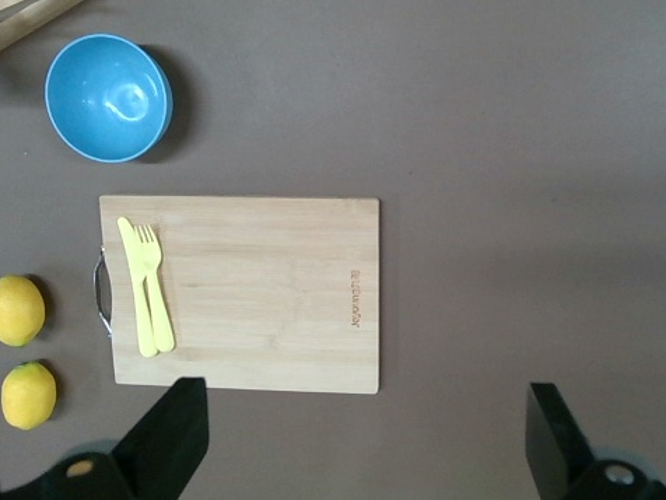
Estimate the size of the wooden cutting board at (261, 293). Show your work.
Real size ≈ 32.5 cm
Endpoints: (111, 291), (378, 296)
Size in pixels = √((378 - 111)² + (296 - 291)²) = 267 px
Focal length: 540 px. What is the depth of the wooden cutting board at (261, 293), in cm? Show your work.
Distance = focal length × real size / size in pixels = 540 × 32.5 / 267 = 65.7 cm
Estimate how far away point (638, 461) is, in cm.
67.1
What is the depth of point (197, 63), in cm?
61.5
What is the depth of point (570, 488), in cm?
10.9
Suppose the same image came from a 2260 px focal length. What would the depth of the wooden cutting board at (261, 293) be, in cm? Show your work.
Distance = focal length × real size / size in pixels = 2260 × 32.5 / 267 = 275.1 cm
